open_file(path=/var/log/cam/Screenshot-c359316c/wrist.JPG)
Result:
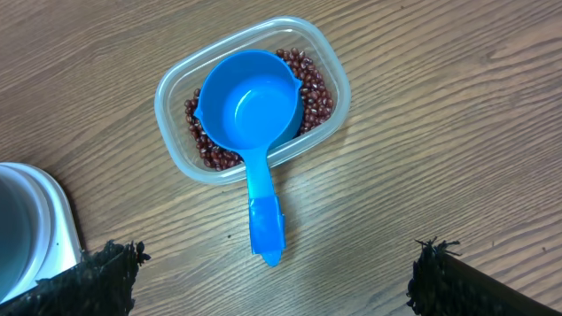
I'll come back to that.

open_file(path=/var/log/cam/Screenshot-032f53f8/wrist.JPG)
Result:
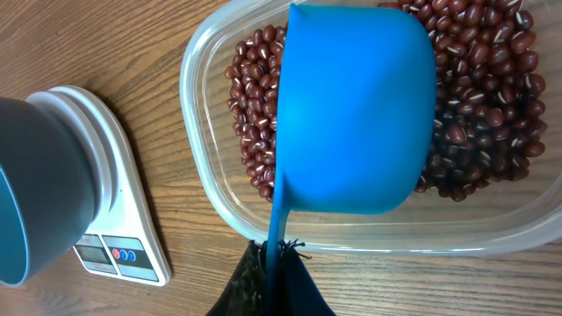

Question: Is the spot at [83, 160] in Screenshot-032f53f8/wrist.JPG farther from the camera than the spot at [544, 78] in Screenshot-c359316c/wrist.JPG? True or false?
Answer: False.

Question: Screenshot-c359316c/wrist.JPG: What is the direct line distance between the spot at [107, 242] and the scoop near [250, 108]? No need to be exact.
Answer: 21 centimeters.

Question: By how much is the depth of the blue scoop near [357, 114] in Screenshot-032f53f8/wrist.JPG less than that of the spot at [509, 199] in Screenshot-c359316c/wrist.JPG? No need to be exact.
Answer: 19 centimeters.

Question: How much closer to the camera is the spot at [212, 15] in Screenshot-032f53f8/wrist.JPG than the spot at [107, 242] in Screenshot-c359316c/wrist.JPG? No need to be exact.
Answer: 18 centimeters.

